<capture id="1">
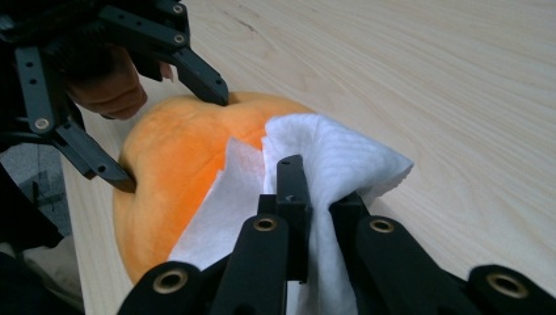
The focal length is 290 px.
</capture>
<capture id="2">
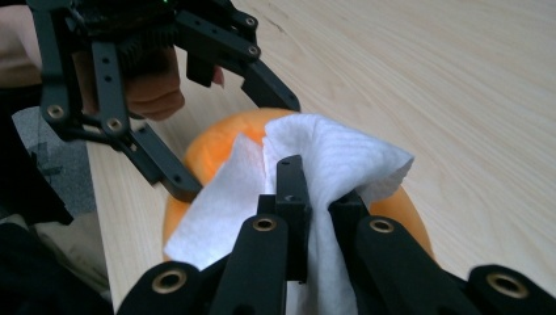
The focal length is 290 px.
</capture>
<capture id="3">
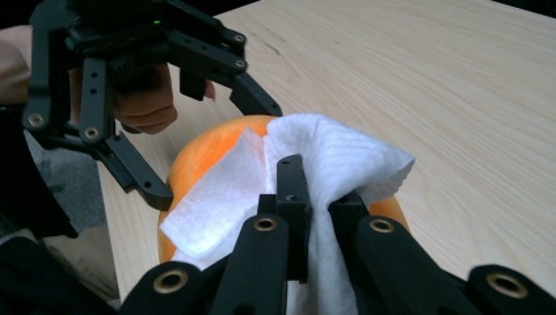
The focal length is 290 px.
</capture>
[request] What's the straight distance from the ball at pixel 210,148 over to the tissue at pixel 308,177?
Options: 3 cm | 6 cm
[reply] 6 cm
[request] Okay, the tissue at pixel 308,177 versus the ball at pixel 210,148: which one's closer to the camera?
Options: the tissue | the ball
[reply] the tissue
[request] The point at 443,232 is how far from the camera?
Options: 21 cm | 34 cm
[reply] 21 cm
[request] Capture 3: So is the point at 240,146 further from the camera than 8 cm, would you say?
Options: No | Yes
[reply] Yes
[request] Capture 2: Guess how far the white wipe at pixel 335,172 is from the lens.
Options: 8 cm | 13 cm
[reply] 8 cm
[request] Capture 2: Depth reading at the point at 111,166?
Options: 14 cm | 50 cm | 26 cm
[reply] 26 cm
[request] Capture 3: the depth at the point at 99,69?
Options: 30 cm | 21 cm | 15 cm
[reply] 15 cm
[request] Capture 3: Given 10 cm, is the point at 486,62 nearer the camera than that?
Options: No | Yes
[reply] No
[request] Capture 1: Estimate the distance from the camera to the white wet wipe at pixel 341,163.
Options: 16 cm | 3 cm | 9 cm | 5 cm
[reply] 9 cm
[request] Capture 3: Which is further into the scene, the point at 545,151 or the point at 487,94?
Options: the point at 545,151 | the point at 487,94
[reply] the point at 487,94
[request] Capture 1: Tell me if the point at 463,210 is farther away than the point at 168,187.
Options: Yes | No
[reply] Yes
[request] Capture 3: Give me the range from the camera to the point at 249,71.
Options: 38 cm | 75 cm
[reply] 38 cm
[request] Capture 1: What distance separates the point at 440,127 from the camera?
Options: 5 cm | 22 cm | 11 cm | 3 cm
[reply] 22 cm
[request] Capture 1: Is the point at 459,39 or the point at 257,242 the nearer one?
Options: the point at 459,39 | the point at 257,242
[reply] the point at 257,242
